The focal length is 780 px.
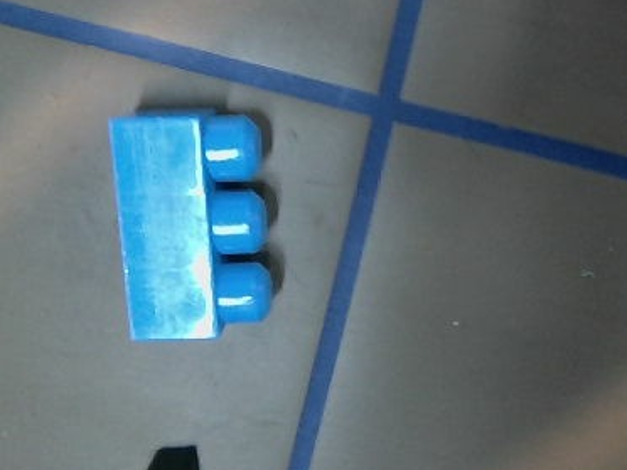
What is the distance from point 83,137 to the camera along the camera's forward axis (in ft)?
1.16

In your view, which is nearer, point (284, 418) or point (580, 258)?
point (580, 258)

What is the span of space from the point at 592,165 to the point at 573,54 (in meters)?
0.05

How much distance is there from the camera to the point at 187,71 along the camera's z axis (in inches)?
13.46

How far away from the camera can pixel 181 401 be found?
1.259 ft

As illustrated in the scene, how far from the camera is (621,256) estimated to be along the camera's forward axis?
345mm

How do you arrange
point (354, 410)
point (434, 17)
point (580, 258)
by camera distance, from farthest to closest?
point (354, 410), point (580, 258), point (434, 17)

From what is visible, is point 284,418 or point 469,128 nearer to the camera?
point 469,128

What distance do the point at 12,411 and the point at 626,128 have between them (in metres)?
0.31

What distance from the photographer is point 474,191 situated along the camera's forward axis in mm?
344

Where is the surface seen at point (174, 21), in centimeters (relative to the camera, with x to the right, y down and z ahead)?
(-6.0, -9.2, 33.7)

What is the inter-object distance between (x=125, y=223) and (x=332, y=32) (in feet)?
0.39

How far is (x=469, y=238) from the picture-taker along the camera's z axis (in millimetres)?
350

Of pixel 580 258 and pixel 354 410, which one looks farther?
pixel 354 410

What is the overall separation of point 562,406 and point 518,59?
164 millimetres

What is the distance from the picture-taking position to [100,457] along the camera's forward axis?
1.295 feet

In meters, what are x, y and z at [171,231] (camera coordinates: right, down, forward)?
(-0.058, -0.002, 0.327)

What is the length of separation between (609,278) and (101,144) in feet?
0.77

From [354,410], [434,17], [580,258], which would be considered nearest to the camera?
[434,17]

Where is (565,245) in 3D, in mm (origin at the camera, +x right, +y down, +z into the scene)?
(114, 5, 346)

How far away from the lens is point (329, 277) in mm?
361

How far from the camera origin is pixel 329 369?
1.223 feet

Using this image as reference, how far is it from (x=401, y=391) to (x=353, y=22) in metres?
0.17
